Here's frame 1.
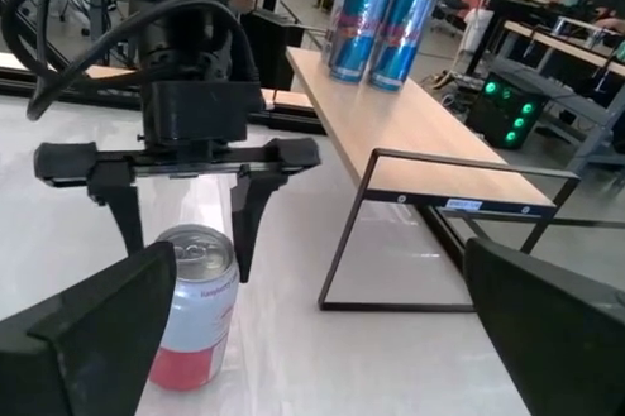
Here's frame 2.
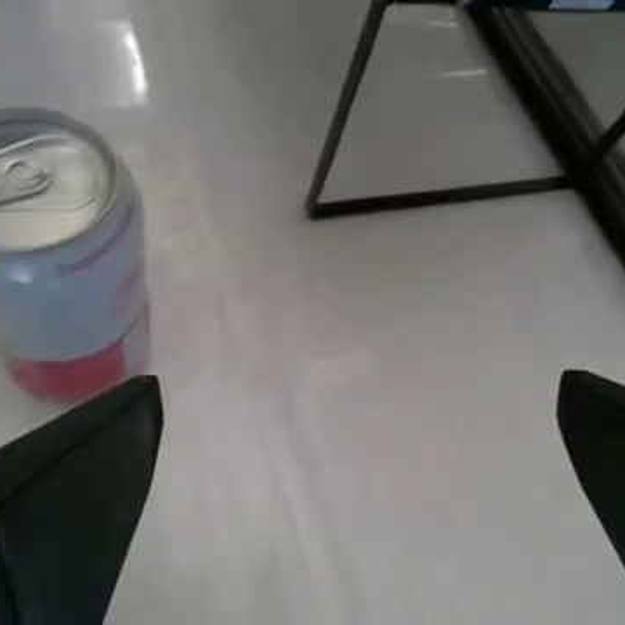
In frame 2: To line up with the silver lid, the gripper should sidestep left.
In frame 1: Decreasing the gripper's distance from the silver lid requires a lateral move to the left.
